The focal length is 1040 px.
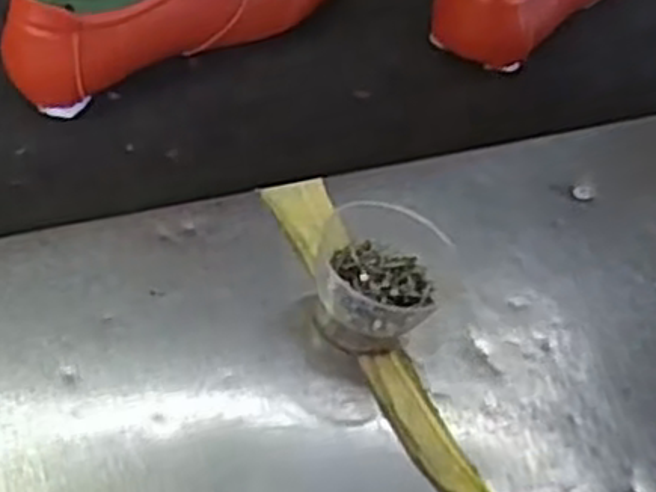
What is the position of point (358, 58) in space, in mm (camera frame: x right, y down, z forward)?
(18, -127, 714)

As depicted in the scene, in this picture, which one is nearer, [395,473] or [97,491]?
[97,491]

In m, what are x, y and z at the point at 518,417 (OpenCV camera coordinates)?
(0.082, 0.078, 0.518)

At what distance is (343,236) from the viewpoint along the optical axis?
551 mm

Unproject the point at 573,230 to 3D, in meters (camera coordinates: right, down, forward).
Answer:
(0.127, -0.010, 0.611)

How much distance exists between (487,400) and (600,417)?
52 millimetres

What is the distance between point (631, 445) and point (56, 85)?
358 millimetres

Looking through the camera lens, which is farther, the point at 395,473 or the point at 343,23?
the point at 343,23

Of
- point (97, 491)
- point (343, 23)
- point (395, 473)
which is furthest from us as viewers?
point (343, 23)

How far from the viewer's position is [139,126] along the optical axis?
63.8 cm

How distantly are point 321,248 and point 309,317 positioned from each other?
0.040 meters

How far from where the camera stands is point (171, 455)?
1.480 ft

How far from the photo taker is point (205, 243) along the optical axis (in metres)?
0.534

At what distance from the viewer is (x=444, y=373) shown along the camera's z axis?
52.1 cm

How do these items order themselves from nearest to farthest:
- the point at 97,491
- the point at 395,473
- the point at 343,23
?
1. the point at 97,491
2. the point at 395,473
3. the point at 343,23

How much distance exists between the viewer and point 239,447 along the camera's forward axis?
463mm

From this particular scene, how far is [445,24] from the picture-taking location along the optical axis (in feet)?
2.468

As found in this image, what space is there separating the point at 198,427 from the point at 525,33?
0.402 metres

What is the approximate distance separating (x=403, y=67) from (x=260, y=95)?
0.393ft

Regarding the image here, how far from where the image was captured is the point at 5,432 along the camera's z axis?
0.437 meters

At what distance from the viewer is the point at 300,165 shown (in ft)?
2.114

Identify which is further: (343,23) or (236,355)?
(343,23)

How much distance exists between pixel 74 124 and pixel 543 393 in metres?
0.306
